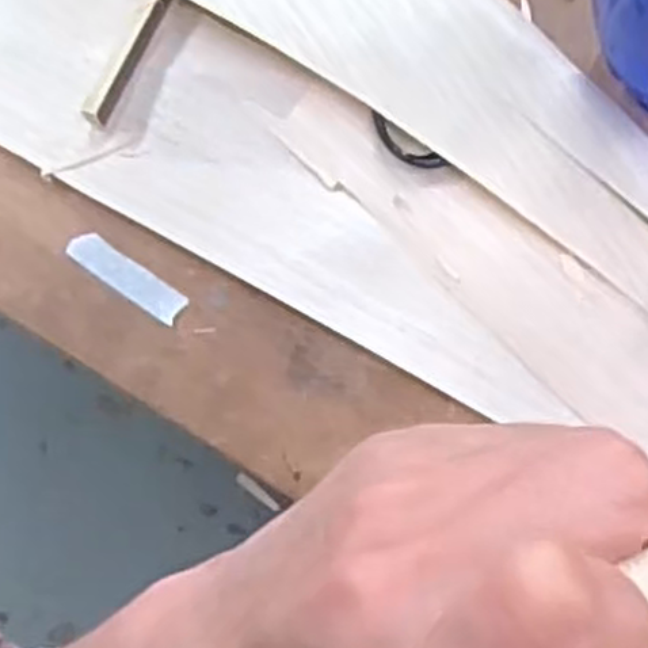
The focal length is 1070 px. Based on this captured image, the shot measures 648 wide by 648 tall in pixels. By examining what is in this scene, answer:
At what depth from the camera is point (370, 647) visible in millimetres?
166

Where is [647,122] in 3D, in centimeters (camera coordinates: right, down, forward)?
(18.7, -11.6, 60.8)

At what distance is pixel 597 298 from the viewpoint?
58.1cm

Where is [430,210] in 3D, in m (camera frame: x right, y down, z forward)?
(0.061, -0.064, 0.602)

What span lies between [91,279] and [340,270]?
14.4 centimetres

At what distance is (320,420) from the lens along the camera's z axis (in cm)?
59.3

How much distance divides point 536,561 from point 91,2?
59.2 centimetres

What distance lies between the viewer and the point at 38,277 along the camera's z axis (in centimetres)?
63.2

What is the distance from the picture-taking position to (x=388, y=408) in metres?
0.59

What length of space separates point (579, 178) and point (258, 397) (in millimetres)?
218

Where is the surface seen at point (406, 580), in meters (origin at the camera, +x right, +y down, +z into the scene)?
(0.013, 0.041, 0.167)

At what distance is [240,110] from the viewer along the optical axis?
2.080ft

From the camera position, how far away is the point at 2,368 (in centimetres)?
141.3

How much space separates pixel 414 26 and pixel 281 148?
0.337ft

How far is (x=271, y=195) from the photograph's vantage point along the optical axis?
0.62m

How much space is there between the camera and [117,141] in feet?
2.10
